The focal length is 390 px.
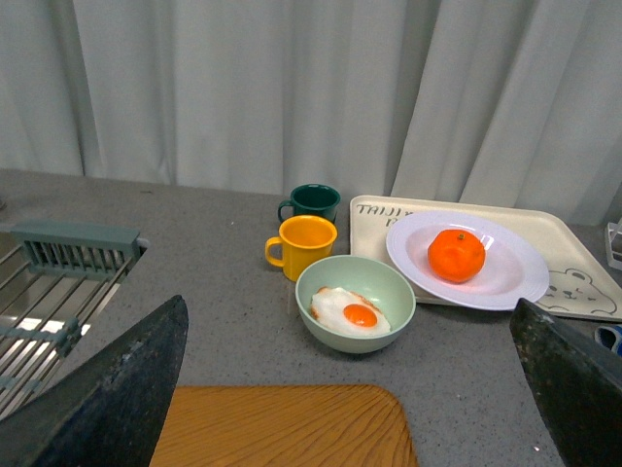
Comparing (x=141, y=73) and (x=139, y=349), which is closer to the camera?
(x=139, y=349)

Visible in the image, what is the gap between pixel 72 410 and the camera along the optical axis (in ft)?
0.20

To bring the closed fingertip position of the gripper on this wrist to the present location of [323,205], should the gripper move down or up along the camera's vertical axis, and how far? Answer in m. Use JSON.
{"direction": "up", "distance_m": 0.073}

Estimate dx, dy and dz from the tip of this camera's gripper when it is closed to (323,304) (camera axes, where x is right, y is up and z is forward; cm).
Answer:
(0.5, -5.8, 36.0)

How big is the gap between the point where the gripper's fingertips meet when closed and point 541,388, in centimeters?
4.7

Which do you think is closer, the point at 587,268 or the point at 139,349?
the point at 139,349

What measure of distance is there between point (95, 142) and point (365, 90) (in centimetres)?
52.5

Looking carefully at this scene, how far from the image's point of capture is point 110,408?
0.07 meters

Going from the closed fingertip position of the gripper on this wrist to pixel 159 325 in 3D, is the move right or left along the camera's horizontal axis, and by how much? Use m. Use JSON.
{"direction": "left", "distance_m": 0.043}

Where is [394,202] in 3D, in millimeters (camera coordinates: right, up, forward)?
(155, 67, 720)

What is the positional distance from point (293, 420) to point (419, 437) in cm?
11.8

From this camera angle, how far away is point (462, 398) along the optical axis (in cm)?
39.8

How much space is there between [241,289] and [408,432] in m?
0.27

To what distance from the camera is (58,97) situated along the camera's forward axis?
69.3cm

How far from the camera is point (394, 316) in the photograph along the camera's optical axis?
1.489 feet

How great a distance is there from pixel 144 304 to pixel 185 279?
0.206 ft

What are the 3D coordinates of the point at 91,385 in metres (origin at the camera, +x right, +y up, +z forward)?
(-0.038, -0.025, 0.067)

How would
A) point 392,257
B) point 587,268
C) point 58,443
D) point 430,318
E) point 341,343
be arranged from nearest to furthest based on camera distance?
point 58,443 < point 341,343 < point 430,318 < point 392,257 < point 587,268

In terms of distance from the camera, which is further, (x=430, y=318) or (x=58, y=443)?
(x=430, y=318)

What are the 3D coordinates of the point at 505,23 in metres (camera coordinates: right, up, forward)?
(0.286, 0.314, 0.561)

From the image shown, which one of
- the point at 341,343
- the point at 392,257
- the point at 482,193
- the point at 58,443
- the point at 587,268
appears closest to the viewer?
the point at 58,443

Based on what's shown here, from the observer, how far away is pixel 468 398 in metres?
0.40

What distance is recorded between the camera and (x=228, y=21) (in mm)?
587

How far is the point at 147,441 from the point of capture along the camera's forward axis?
8.1 cm

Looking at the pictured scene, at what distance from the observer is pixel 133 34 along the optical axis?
61.4cm

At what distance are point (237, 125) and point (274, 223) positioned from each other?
0.601ft

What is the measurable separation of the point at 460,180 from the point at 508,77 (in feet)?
0.62
